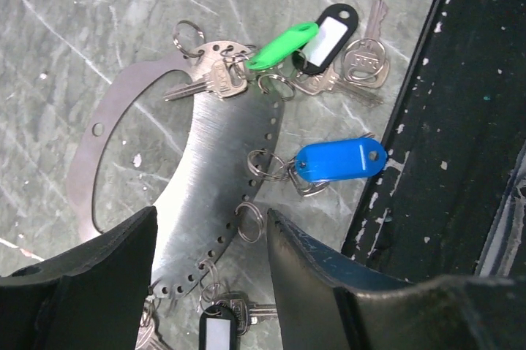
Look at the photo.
If this image loads line by line from the top down, which of the green tag at (301, 32) or the blue plastic key tag at (349, 159) appears on screen first? the green tag
Which of the silver key at (215, 82) or the green tag at (301, 32) would a right-to-left scan of the image pass over first? the green tag
Where would you grab the blue plastic key tag at (349, 159), its right or left side, to pull it in toward the middle of the image? left
Which way would a fan aimed from the green tag at (301, 32) at the silver key at (215, 82) push the air, right or left as seen by the camera? left
